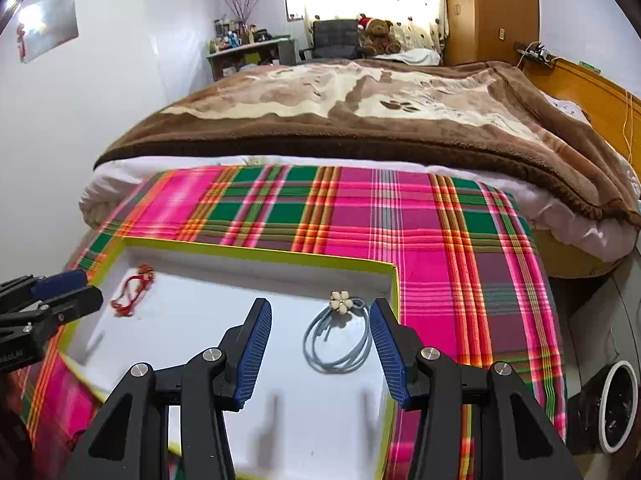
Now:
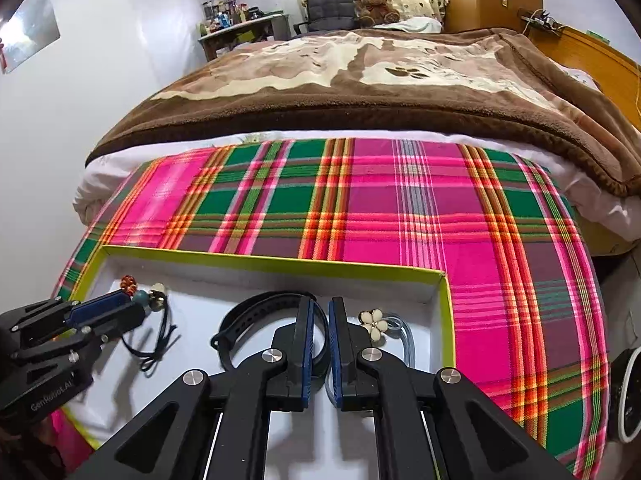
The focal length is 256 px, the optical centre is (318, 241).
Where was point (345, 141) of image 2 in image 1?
[334, 169]
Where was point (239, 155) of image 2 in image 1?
[244, 175]
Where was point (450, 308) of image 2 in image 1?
[398, 294]
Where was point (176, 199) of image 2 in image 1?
[189, 206]
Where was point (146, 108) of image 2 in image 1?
[157, 121]
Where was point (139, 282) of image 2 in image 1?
[156, 270]
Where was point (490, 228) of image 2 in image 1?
[445, 241]
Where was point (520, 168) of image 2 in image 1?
[482, 193]
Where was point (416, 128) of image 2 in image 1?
[398, 159]
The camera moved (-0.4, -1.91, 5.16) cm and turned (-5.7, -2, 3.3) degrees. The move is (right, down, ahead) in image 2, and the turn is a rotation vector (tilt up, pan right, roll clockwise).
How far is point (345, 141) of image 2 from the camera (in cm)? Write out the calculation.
Match in image 1: (334, 169)
Lens distortion: too large to triangulate
Depth ~ 25.3 cm
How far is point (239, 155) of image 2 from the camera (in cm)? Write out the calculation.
Match in image 1: (244, 175)
Lens distortion: too large to triangulate
Depth ~ 27.0 cm
